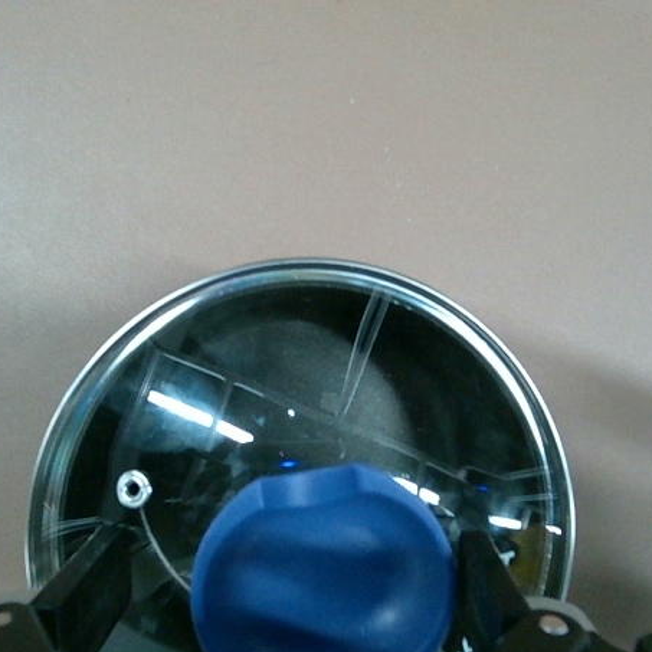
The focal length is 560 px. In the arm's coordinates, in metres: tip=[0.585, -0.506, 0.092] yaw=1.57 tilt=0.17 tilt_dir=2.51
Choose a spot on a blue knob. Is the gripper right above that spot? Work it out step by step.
Blue knob: at (323, 577)
Where the gripper would land: (294, 562)
Offset right in the picture ~ 0.005 m
Offset up in the picture ~ 0.008 m (measured parallel to the ground, though from here the point appears below the landing spot)
Picture right, in the arm's axes = (cos(yaw), sin(yaw)) = (cos(1.57), sin(1.57)) = (0.001, 1.000)
Picture up, in the arm's axes = (-sin(yaw), cos(yaw)) = (-1.000, 0.001)
Move = offset right * picture right + offset up * picture up = 0.005 * (0.001, 1.000) + 0.008 * (-1.000, 0.001) = (-0.008, 0.005) m
New position = tip + move = (0.585, -0.506) + (-0.008, 0.005) = (0.577, -0.501) m
Distance to move = sqrt((-0.008)**2 + 0.005**2) = 0.009 m
Lined up (within 0.02 m)? 0.009 < 0.02, so yes
